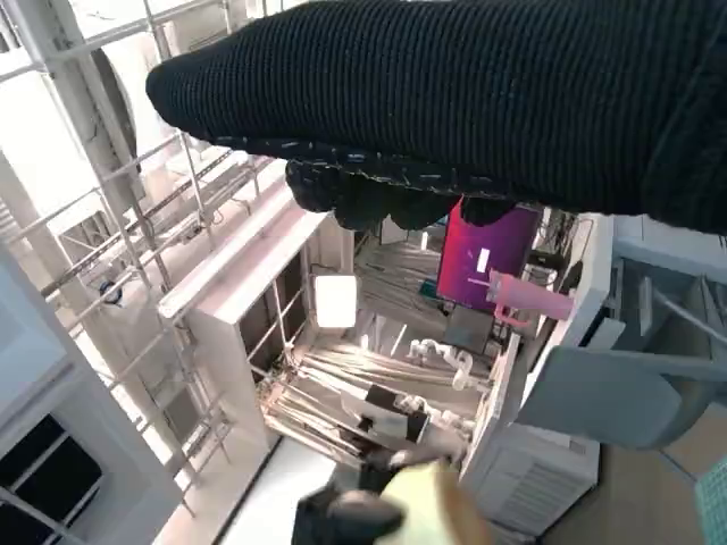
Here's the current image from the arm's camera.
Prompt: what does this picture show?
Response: A tilted wrist-camera view of a cluttered indoor workspace with desks, cables and white wire mesh, partly blocked by something dark and ribbed at the top.

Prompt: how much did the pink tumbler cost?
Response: Can't tell the price from a photo.

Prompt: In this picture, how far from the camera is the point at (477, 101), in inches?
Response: 2.6 inches

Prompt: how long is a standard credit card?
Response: About 85.6 mm.

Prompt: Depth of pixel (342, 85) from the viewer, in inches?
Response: 2.9 inches

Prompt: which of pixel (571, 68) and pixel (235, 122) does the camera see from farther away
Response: pixel (235, 122)

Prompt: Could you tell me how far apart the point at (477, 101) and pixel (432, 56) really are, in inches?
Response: 0.4 inches

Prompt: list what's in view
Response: A black ribbed gripper finger, a pink tumbler with a straw, a lit monitor, a grey chair, white wire mesh, cables and a blurry yellowish object.

